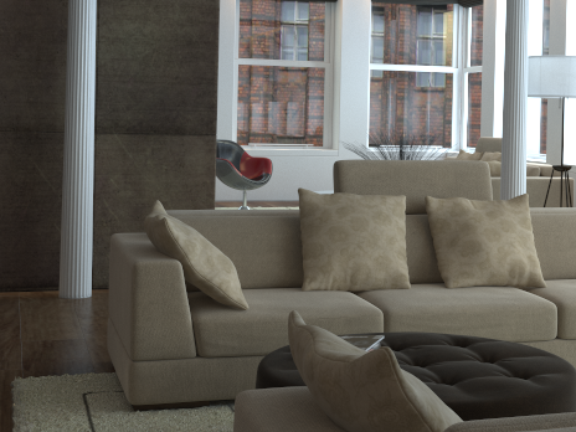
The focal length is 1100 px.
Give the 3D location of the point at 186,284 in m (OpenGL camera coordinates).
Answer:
(-0.43, -0.29, -4.82)

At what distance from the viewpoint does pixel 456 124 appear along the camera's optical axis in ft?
50.3

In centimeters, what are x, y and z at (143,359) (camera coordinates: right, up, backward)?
(-54, -53, -429)

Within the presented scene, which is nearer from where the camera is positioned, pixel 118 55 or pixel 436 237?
pixel 436 237

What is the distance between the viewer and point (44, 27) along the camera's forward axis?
23.1ft

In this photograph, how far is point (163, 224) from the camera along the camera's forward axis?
4.28 metres

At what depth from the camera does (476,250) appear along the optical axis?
4.96 m

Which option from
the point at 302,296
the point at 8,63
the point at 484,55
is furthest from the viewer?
the point at 484,55

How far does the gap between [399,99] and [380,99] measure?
0.90ft

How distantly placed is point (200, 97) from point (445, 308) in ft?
10.6

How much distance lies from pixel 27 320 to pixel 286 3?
9.18 meters

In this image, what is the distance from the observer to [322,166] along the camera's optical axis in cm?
1459

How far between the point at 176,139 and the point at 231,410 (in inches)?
128

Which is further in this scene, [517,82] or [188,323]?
[517,82]

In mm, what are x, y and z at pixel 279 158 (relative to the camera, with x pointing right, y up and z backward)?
(-101, 755, -14441)

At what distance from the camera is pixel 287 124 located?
14.8 m

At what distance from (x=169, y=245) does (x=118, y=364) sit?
0.63 metres

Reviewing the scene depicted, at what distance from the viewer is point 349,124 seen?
48.0ft

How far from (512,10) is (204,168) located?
2.38m

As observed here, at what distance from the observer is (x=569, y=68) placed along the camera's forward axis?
31.1ft

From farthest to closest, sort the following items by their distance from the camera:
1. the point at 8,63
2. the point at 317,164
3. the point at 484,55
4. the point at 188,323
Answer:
1. the point at 317,164
2. the point at 484,55
3. the point at 8,63
4. the point at 188,323

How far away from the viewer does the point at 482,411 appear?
3.14 meters

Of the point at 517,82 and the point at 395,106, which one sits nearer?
the point at 517,82
